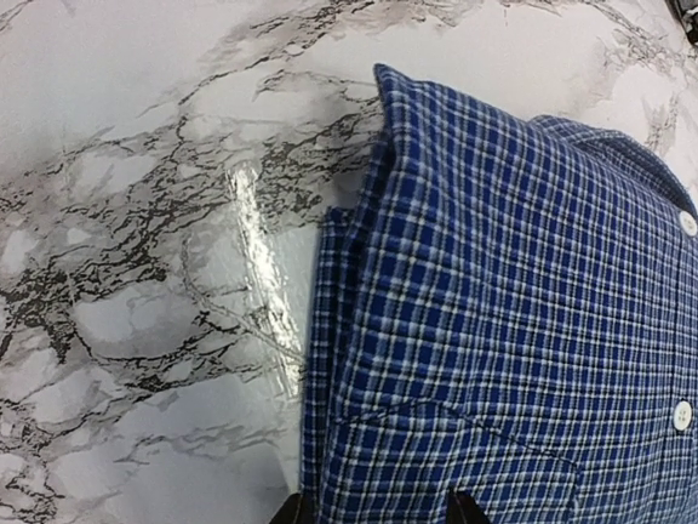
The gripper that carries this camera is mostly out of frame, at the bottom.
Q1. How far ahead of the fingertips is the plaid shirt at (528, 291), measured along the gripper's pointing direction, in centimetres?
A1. 5.5 cm along the approach axis.

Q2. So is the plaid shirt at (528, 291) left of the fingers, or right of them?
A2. Going by the photo, right.

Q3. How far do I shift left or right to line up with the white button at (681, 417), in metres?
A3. Around 0.135 m right.

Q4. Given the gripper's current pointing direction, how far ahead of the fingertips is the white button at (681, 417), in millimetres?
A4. About 45 mm.

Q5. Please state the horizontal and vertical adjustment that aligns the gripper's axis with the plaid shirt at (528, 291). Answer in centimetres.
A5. Go 4.9 cm right and 3.6 cm up.

